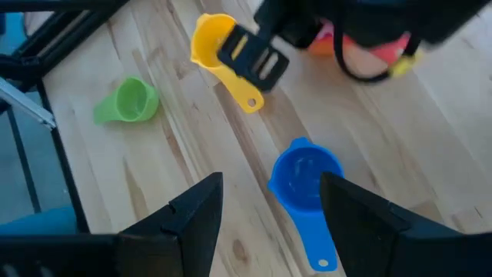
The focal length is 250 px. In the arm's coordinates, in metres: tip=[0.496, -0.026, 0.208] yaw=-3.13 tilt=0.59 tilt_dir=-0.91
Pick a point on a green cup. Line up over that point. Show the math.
Green cup: at (128, 106)
Spot straight below the gripper: (325, 171)
Offset right in the image ≈ -0.293 m
Offset up in the image ≈ 0.096 m
Image right, in the arm's axes = (cos(yaw), sin(yaw)) = (cos(-3.13), sin(-3.13)) = (-1.000, -0.012)
Image up, in the arm's axes = (-sin(yaw), cos(yaw)) = (0.012, -1.000)
Move = offset right × image right + offset up × image up = -0.293 × (-1.000, -0.012) + 0.096 × (0.012, -1.000) = (0.294, -0.092) m
Target = tip + move = (0.496, -0.026) + (0.294, -0.092) = (0.790, -0.118) m
Length of the move = √(0.294² + (-0.092)²) = 0.308 m
Already lined up (within 0.02 m)? 0.308 ≥ 0.02, so no
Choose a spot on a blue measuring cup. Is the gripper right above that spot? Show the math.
Blue measuring cup: at (306, 160)
Spot straight below the gripper: (325, 171)
Offset right in the image ≈ -0.022 m
Offset up in the image ≈ 0.013 m
Image right, in the arm's axes = (cos(yaw), sin(yaw)) = (cos(-3.13), sin(-3.13)) = (-1.000, -0.012)
Image up, in the arm's axes = (-sin(yaw), cos(yaw)) = (0.012, -1.000)
Move = offset right × image right + offset up × image up = -0.022 × (-1.000, -0.012) + 0.013 × (0.012, -1.000) = (0.022, -0.013) m
Target = tip + move = (0.496, -0.026) + (0.022, -0.013) = (0.518, -0.039) m
Length of the move = √(0.022² + (-0.013)²) = 0.026 m
Lined up (within 0.02 m)? 0.026 ≥ 0.02, so no
